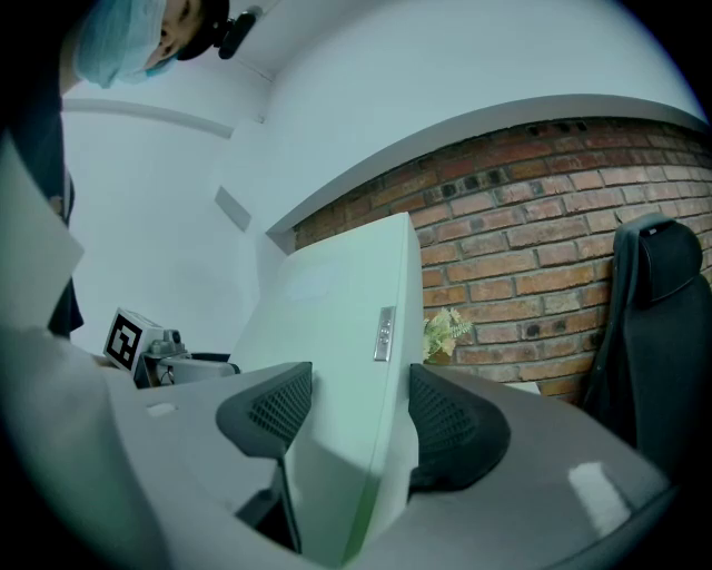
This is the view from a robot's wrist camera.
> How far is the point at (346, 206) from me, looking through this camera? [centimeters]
62.4 centimeters
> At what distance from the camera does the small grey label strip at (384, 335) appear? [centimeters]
10.1 centimeters
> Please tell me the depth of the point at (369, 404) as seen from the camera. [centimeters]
7.9 centimeters
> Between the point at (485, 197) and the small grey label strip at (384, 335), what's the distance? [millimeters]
481 millimeters
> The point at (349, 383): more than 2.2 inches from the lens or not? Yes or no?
yes
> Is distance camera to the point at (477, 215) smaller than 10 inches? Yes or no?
no
